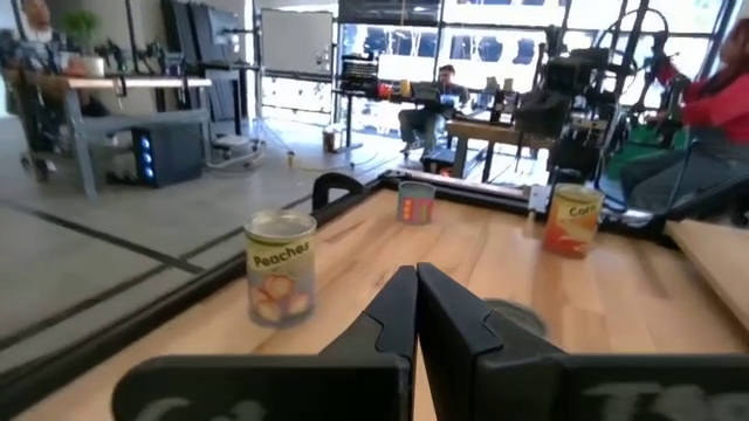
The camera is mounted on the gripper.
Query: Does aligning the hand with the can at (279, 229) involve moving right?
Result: No
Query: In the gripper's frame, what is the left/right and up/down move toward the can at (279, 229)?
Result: Left: 0.106 m; down: 0.082 m
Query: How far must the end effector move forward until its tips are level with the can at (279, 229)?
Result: 0.238 m
